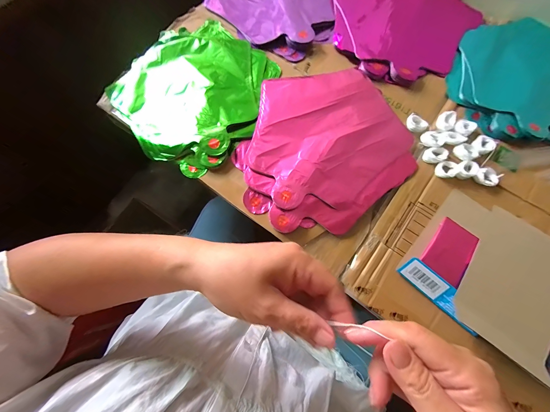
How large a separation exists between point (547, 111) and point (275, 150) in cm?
42.2

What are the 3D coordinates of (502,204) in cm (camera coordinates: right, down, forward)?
(31.8, -0.2, 33.6)

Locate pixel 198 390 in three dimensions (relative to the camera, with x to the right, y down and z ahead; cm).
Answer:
(-7.5, 18.2, 23.7)

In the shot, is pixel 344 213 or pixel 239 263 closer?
pixel 239 263

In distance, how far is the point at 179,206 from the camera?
1.096 m

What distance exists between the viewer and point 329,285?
7.15 inches

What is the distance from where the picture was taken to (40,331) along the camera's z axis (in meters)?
0.201

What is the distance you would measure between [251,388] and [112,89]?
1.620ft

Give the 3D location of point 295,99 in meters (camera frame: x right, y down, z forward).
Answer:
(0.033, -0.169, 0.379)

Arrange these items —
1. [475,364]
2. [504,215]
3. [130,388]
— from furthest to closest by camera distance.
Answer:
[504,215]
[130,388]
[475,364]

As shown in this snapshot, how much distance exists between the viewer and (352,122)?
0.365 metres

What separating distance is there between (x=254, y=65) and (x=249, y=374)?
0.456 m

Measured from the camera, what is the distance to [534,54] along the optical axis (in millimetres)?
408

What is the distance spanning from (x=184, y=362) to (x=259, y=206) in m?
0.198

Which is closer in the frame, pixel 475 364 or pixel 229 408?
pixel 475 364

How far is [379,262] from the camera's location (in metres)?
0.318

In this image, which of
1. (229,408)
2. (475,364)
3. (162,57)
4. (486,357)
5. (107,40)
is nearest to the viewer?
(475,364)

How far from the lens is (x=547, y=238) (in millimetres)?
320

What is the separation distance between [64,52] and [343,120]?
0.687 meters

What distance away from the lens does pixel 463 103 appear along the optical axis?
38.7 centimetres

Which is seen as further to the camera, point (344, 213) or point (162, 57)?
point (162, 57)

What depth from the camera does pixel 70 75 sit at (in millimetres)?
597

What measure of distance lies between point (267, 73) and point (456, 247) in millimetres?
384
